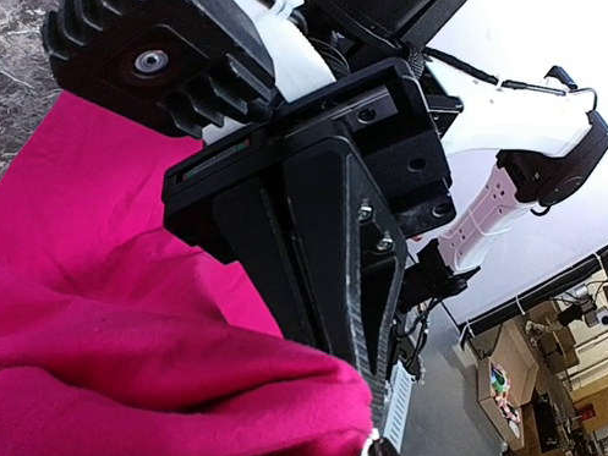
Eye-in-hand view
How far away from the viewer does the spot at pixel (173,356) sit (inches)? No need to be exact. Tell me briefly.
Roughly 4 inches.
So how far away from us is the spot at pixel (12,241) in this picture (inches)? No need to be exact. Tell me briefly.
I'd say 9 inches.
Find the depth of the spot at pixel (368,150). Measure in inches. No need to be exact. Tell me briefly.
Roughly 5 inches.
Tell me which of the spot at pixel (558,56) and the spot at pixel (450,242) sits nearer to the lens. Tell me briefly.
The spot at pixel (450,242) sits closer.
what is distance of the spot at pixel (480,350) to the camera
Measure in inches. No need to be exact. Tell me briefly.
Approximately 35 inches.
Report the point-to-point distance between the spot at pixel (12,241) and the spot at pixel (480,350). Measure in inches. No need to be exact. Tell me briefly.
Roughly 37 inches in a straight line.
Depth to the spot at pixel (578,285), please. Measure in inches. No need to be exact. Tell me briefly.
I'd estimate 30 inches.
